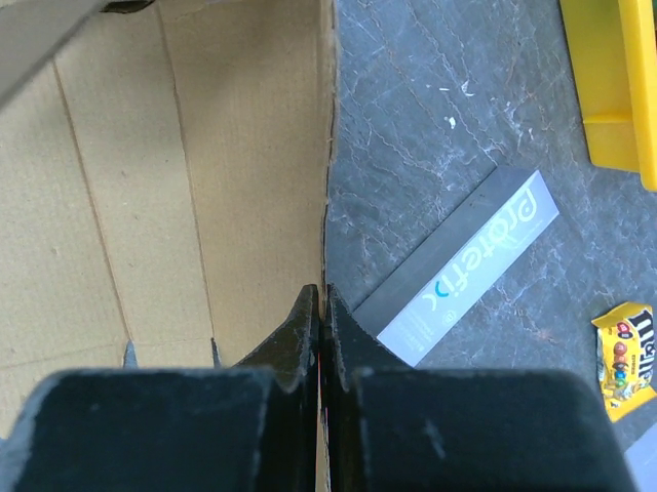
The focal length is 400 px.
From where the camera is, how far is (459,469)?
2.9 cm

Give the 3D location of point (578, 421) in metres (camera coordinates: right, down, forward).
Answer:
(0.020, 0.014, 0.031)

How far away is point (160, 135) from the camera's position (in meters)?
0.190

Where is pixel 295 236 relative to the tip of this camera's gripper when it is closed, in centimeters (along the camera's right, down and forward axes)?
(-1.5, -2.4, 7.7)

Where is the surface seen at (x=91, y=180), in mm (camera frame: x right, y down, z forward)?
(-109, -31, 185)

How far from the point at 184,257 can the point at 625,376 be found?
448 millimetres

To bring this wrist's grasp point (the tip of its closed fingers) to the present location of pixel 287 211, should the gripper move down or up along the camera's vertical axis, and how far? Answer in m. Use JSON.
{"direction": "up", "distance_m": 0.037}

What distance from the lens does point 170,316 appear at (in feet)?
0.715

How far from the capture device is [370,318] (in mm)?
274

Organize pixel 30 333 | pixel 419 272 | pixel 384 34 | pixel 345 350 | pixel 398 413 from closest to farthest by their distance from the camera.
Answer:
1. pixel 398 413
2. pixel 345 350
3. pixel 30 333
4. pixel 384 34
5. pixel 419 272

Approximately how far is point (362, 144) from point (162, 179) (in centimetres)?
12.6

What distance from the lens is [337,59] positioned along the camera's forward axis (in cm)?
23.8

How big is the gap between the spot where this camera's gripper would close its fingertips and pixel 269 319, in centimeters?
9.6

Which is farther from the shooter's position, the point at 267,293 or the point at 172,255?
the point at 267,293

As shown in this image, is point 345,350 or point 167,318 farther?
point 167,318

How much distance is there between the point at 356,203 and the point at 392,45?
3.99 inches

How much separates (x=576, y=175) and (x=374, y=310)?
0.713 ft

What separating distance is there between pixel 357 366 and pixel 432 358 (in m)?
0.277

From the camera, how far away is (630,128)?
0.282m

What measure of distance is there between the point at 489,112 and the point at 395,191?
9.3 centimetres

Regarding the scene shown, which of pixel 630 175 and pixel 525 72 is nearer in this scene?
pixel 525 72

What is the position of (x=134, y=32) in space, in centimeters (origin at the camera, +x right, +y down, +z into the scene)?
(-8.4, -9.4, 17.4)

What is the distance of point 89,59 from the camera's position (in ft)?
0.557

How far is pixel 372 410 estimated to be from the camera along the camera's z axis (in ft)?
0.106

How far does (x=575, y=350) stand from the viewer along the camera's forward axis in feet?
1.330

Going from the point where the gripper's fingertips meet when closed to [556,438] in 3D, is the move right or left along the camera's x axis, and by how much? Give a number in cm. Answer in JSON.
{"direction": "right", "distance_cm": 2.0}

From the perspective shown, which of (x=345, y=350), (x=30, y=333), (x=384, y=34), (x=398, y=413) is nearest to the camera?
(x=398, y=413)
